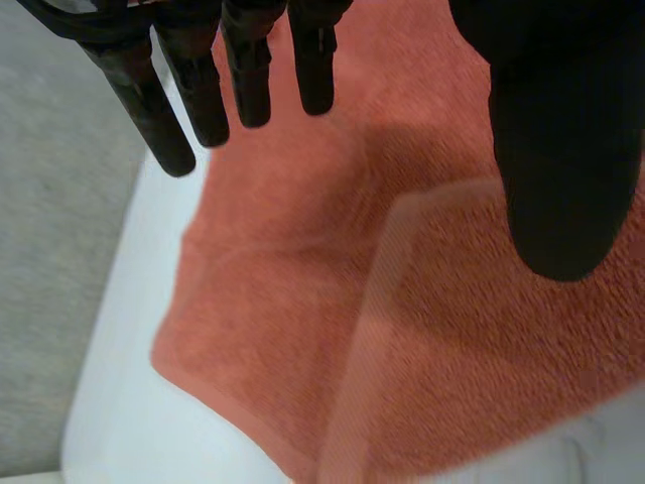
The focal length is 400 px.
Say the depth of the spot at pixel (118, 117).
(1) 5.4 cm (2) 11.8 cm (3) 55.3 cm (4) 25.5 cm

3

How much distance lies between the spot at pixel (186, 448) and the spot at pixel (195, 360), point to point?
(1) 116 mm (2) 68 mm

2

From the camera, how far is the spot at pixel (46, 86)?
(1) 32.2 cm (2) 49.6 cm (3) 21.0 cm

2

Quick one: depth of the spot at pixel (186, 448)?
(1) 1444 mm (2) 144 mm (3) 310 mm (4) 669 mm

3

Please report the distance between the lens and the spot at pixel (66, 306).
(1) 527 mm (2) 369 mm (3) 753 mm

1

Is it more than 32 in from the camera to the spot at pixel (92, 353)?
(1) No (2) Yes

1

